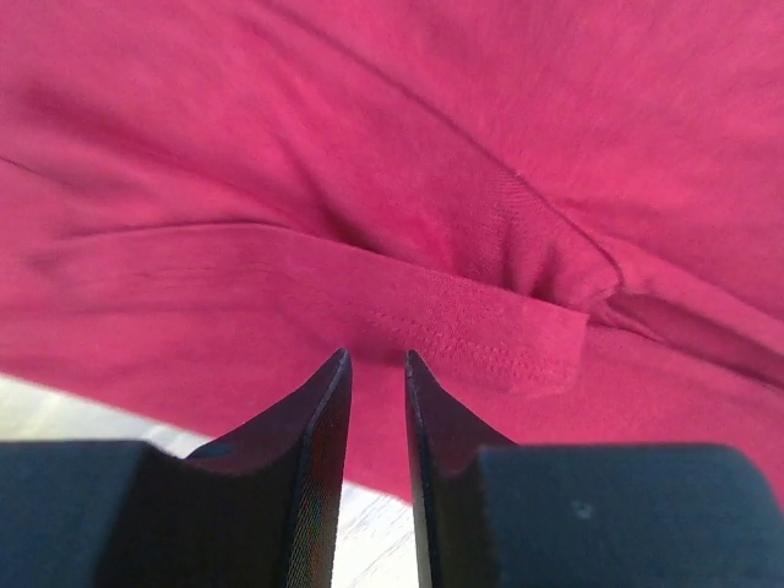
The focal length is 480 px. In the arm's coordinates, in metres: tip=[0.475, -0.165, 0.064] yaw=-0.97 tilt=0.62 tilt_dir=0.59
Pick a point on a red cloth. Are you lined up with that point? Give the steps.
Red cloth: at (527, 192)
Spot straight below the gripper: (377, 330)
Error right in the image ≈ 0.054 m
Error up in the image ≈ 0.049 m
Image right, in the arm's axes = (cos(yaw), sin(yaw)) = (cos(-0.97), sin(-0.97)) = (0.565, -0.825)
Image up, in the arm's axes = (-sin(yaw), cos(yaw)) = (0.825, 0.565)
Move = error right × image right + error up × image up = 0.054 × (0.565, -0.825) + 0.049 × (0.825, 0.565) = (0.071, -0.017) m
New position = tip + move = (0.475, -0.165) + (0.071, -0.017) = (0.546, -0.182) m
Length of the move = √(0.071² + (-0.017)²) = 0.073 m
Lined up (within 0.02 m)? 0.073 ≥ 0.02, so no
